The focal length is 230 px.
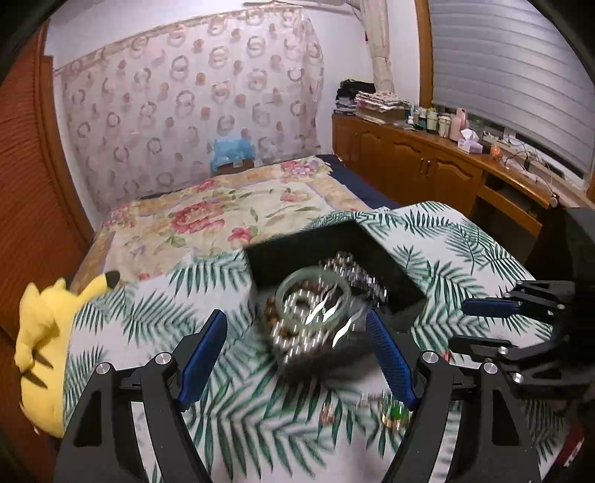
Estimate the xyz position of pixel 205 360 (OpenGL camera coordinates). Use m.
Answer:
(-0.038, -0.045, -0.082)

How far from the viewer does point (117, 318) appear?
8.54 inches

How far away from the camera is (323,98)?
1.782 m

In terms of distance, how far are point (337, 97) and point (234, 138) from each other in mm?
1042

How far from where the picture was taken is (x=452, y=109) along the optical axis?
1.199 metres

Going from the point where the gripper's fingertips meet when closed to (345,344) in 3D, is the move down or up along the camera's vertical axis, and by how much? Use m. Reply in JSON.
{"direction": "down", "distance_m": 0.028}

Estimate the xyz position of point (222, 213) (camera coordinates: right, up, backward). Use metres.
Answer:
(-0.334, 0.178, -0.971)

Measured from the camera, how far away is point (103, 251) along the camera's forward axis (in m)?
0.729

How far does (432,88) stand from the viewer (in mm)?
1233

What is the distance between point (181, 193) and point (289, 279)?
1207 millimetres

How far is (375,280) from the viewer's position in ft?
0.754

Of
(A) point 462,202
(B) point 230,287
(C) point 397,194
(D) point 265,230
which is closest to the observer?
(B) point 230,287

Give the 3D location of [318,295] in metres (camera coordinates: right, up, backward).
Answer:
(0.021, -0.043, -0.224)

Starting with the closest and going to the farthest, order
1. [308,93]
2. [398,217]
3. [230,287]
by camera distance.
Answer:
[230,287], [398,217], [308,93]

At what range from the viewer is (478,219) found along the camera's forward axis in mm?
1033

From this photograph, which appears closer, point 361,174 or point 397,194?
point 397,194

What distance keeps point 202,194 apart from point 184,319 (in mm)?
1056

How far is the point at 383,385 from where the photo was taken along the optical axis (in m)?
0.164

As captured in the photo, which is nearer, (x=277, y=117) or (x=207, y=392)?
(x=207, y=392)

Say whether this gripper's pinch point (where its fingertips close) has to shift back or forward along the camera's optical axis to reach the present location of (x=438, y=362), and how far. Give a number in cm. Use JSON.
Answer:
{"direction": "back", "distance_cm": 6.3}

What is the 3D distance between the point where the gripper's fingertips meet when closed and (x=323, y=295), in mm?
90

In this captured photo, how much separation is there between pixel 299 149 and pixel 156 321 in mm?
2037

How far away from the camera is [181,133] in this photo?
1.518m

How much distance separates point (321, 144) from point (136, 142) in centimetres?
170.8

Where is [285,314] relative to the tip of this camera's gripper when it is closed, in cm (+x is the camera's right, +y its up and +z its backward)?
(-1.0, -1.9, -6.8)

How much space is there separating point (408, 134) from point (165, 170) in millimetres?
1891

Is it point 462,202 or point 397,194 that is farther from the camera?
point 397,194
